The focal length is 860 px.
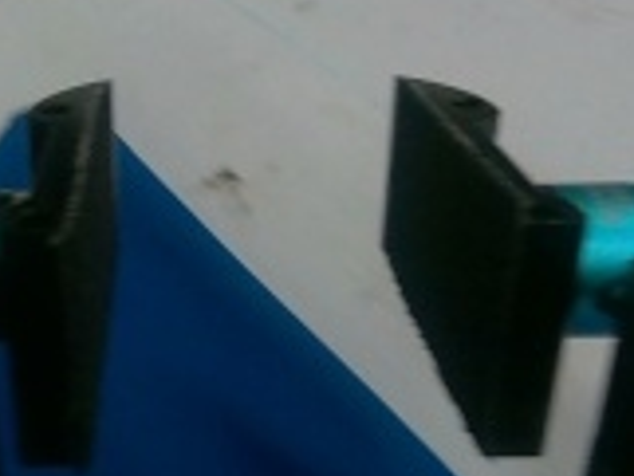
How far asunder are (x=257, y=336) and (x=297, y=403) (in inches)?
0.58

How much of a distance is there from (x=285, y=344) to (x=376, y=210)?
3.9cm

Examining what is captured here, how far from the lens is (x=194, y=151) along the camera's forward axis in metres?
0.19

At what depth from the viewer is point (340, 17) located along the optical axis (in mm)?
218

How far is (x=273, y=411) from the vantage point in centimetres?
15.8

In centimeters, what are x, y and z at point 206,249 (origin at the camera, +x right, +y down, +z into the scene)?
(-2.3, 0.2, 17.5)

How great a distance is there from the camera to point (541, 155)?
0.644 ft

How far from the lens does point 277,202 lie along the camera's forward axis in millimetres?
187

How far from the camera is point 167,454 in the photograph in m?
0.15

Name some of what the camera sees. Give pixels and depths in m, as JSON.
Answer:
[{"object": "cloth", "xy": [218, 438], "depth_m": 0.155}]

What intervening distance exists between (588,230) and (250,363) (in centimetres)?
8.9

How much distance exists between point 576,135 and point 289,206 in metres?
0.07

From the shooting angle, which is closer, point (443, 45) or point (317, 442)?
point (317, 442)

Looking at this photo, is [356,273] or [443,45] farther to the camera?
[443,45]

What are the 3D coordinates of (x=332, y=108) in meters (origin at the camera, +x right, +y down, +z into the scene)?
(0.003, -0.030, 0.202)

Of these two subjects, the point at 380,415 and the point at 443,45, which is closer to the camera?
the point at 380,415

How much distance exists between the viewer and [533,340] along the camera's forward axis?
8.8cm

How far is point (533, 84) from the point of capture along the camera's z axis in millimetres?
207
